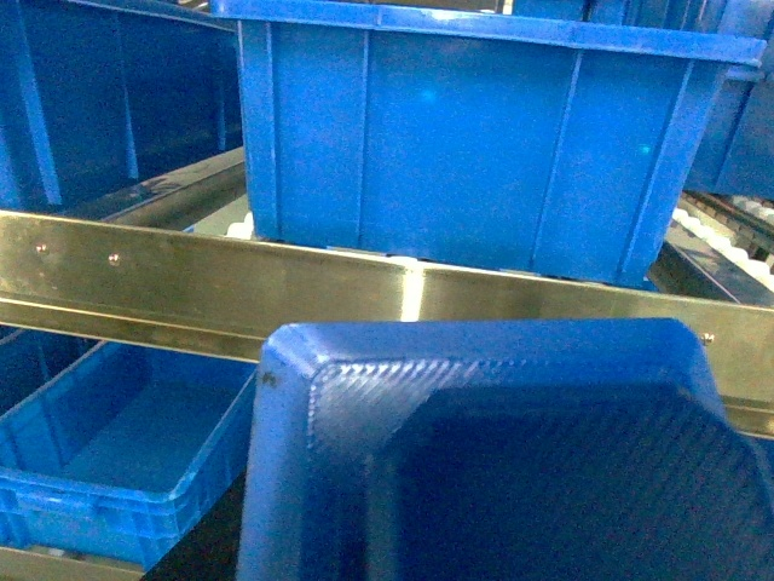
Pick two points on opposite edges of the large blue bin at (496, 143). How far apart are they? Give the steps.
True size ≈ 30.5 cm
Edge pixels: (245, 121), (690, 161)
Size in the image = sqrt((690 - 245)^2 + (161 - 121)^2) = 447 px
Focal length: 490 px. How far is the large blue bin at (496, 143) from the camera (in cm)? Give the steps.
Distance from the camera = focal length * true size / size in the image = 490 * 30.5 / 447 = 33.4 cm
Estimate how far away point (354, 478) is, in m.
0.06
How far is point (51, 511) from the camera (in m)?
0.62
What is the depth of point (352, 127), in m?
0.34
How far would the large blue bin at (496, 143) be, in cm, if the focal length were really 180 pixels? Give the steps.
Distance from the camera = focal length * true size / size in the image = 180 * 30.5 / 447 = 12.3 cm
